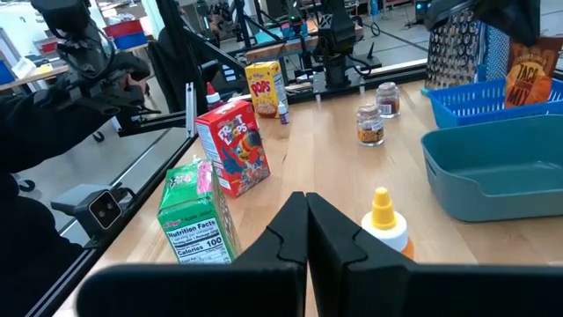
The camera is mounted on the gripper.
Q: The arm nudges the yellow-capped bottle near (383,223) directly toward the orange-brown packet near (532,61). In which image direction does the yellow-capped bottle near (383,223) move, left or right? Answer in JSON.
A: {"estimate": "right"}
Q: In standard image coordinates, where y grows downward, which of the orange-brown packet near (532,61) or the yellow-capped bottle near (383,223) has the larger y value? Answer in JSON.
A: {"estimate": "the yellow-capped bottle"}
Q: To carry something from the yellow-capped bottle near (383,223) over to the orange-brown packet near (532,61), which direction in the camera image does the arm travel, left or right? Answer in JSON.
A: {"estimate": "right"}
